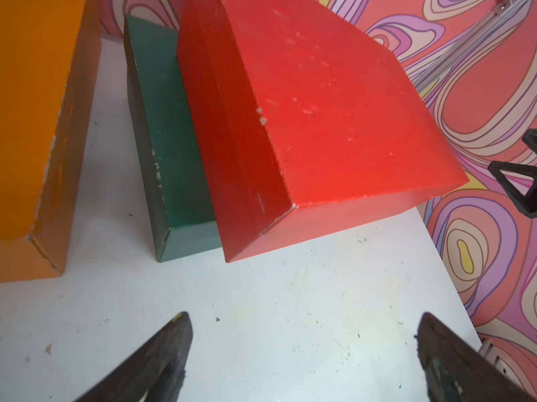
Camera frame vertical offset sign from the tool axis for the orange box at column 39, row 42 ... up
the orange box at column 39, row 42 horizontal offset from tool tip ... left: 22.1 centimeters
lateral correction for the green shoebox at column 177, row 196 ... left
forward fingertip travel left to the green shoebox at column 177, row 196 ... 11.6 centimeters
depth at the orange box at column 39, row 42 ... 19.0 centimeters
